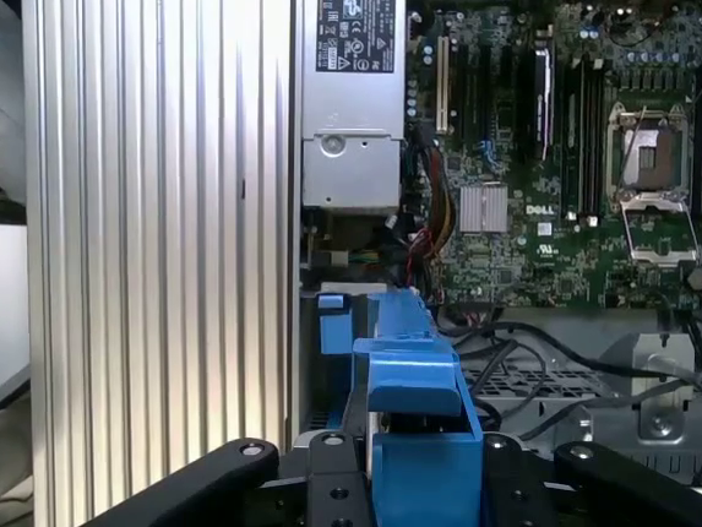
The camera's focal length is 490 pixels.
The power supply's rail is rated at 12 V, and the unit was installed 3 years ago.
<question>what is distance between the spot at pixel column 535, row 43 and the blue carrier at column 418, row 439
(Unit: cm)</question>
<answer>Around 38.9 cm.</answer>
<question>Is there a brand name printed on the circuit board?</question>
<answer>Yes, the board has DELL printed on it.</answer>
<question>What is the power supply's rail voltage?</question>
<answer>The power supply's rail is rated at 12 V.</answer>
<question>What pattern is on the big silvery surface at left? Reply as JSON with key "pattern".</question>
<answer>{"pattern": "parallel vertical ridges"}</answer>
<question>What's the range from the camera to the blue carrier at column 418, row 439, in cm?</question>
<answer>Approximately 10.2 cm.</answer>
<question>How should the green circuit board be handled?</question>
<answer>Hold it by its edges and ground yourself first to avoid static damage.</answer>
